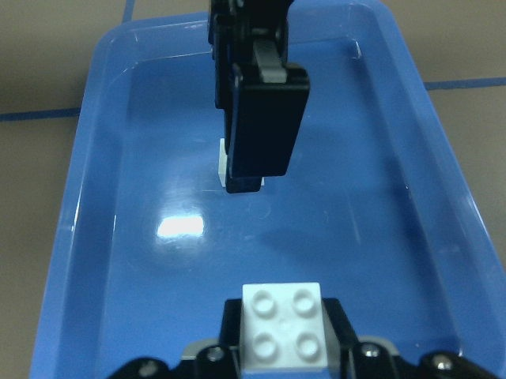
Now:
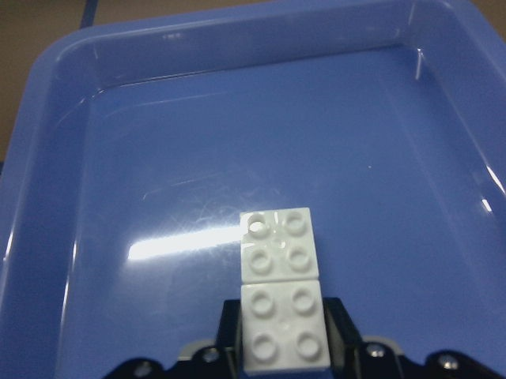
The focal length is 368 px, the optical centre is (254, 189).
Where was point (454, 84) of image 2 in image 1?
[373, 64]
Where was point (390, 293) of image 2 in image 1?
[309, 186]
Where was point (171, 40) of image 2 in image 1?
[186, 30]
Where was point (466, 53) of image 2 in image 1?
[380, 44]
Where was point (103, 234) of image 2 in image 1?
[141, 151]
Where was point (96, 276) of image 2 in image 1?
[136, 173]
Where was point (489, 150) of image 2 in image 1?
[386, 107]
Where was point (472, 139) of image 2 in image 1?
[378, 100]
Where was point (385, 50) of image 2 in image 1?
[334, 40]
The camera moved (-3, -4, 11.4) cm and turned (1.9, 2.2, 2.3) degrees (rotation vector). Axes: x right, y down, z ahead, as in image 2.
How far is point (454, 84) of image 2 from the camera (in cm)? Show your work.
Match in image 1: (373, 64)
Lens distortion: small
Without the rotation = (373, 64) rotated by (-1.9, -2.2, -2.3) degrees = (352, 75)
Disparity in x = 352 - 454 = -102 px
Pixels from centre = 352 - 254 = 98 px
Depth = (focal length * move right - pixels from centre * move ahead) / disparity = (368 * (-3) - 98 * 11.4) / (-102) = (-1104 - 1117.2) / (-102) = -2221.2 / (-102) = 21.8 cm
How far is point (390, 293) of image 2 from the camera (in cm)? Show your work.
Match in image 1: (309, 186)
Lens distortion: small
Without the rotation = (309, 186) rotated by (-1.9, -2.2, -2.3) degrees = (295, 196)
Disparity in y = 196 - 293 = -97 px
Pixels from centre = 196 - 189 = 7 px
Depth = (focal length * move down - pixels from centre * move ahead) / disparity = (368 * (-4) - 7 * 11.4) / (-97) = (-1472 - 79.8) / (-97) = -1551.8 / (-97) = 16.0 cm
